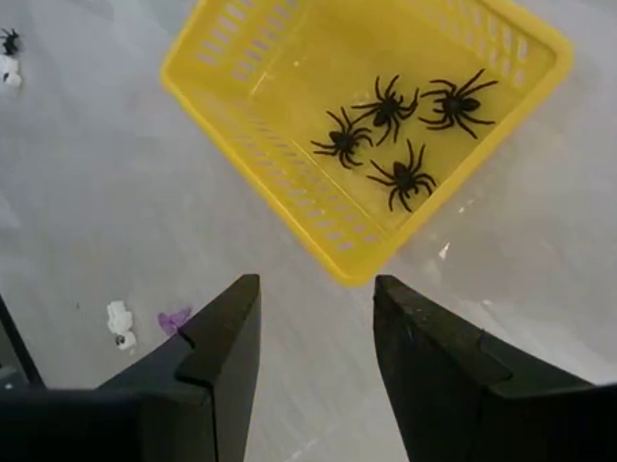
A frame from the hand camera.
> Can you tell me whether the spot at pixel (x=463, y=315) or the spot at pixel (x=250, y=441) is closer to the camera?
the spot at pixel (x=463, y=315)
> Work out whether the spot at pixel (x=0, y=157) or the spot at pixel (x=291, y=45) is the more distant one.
the spot at pixel (x=0, y=157)
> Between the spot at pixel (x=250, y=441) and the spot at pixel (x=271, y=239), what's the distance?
125 millimetres
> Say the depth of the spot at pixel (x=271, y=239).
259 millimetres
